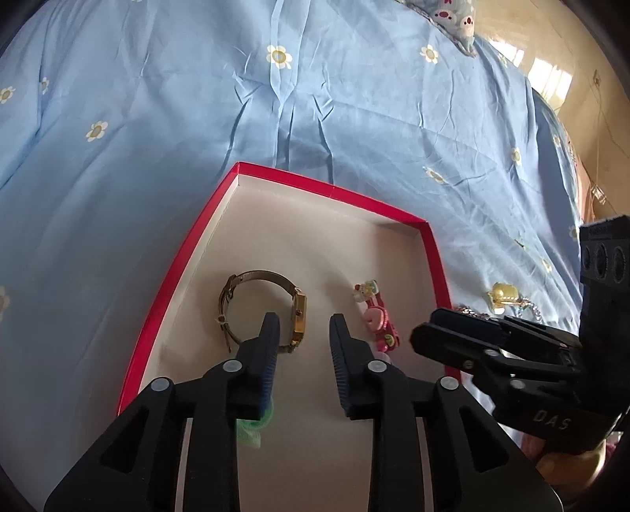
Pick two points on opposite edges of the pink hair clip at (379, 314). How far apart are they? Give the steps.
True size ≈ 1.8 cm
Endpoints: (365, 321), (387, 311)
Size in the image = √((387 − 365)² + (321 − 311)²) = 24 px
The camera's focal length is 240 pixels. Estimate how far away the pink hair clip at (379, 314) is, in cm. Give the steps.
Depth = focal length × true size ÷ size in the image = 240 × 1.8 ÷ 24 = 18.0 cm
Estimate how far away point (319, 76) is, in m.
0.319
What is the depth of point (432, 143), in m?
0.376
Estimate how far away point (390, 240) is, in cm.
24.0
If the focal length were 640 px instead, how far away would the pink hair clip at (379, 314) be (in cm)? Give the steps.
Depth = focal length × true size ÷ size in the image = 640 × 1.8 ÷ 24 = 48.0 cm
